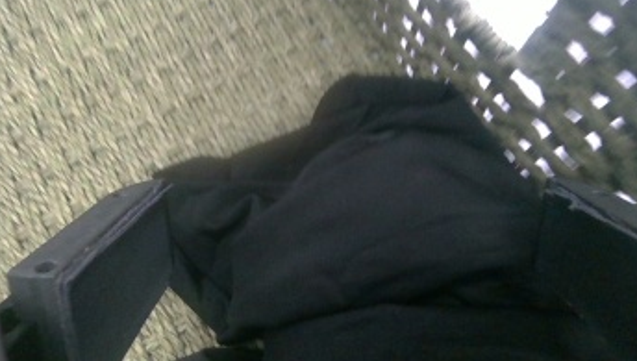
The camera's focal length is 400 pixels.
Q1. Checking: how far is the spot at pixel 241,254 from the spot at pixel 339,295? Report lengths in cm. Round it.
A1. The distance is about 4cm.

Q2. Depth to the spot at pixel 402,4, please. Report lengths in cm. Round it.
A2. The depth is 16cm.

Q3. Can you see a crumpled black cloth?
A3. yes

